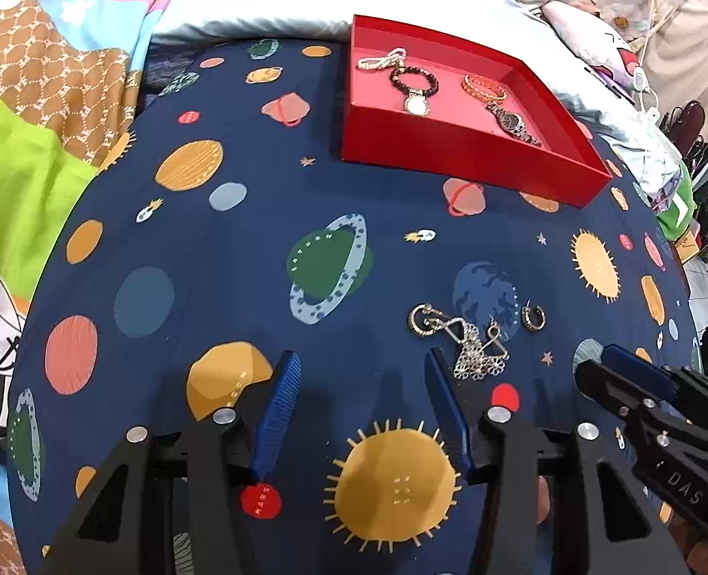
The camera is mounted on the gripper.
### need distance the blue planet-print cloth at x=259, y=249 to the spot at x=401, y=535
17.1 cm.

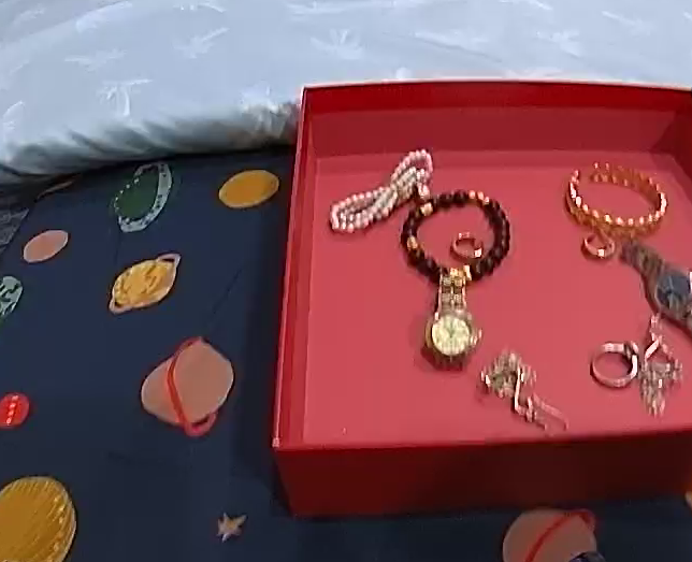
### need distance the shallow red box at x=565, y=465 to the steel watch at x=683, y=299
12.8 cm.

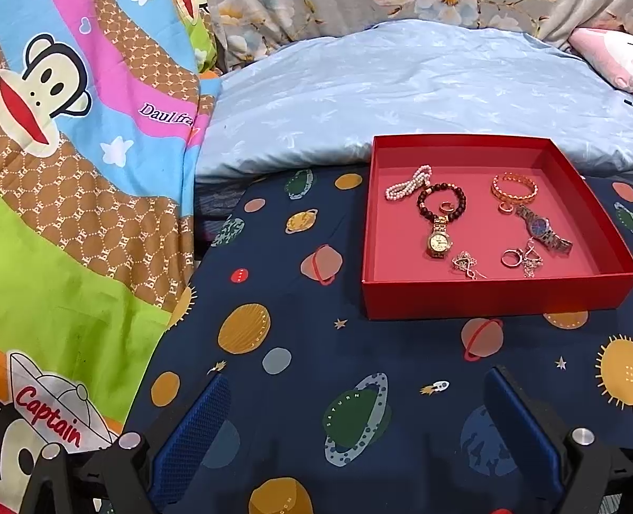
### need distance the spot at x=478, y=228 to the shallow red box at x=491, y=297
11.6 cm.

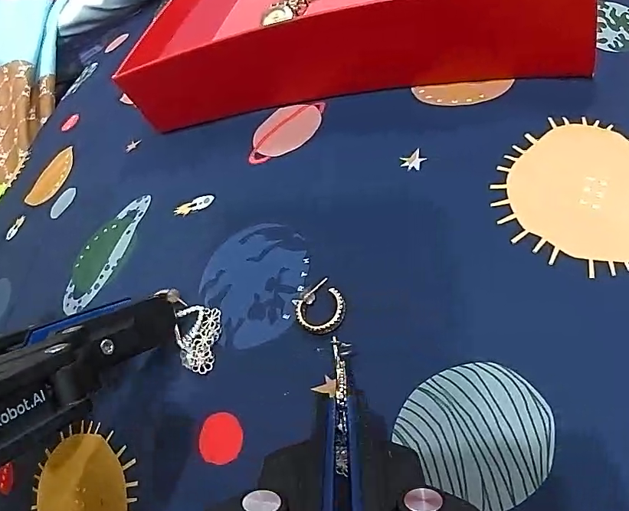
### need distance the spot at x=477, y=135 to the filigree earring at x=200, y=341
13.9 cm.

